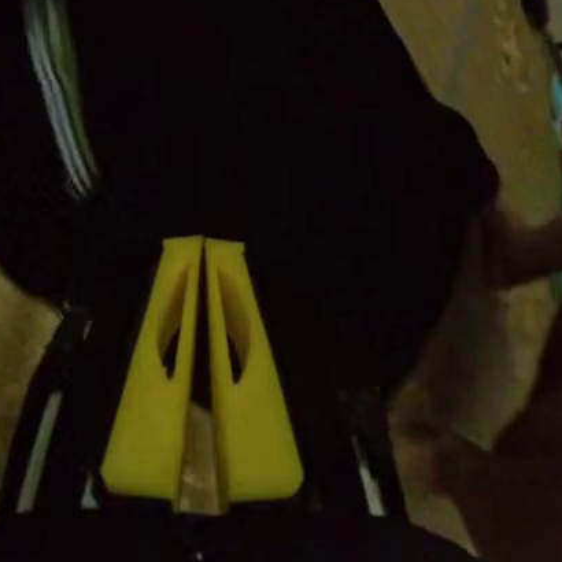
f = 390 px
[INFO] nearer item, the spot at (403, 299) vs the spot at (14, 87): The spot at (14, 87).
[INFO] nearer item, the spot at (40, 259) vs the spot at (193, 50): The spot at (40, 259).
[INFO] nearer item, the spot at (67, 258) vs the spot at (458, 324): The spot at (67, 258).
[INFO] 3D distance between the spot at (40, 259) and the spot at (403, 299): 37.6 centimetres.
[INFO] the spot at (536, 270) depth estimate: 57.0 centimetres.
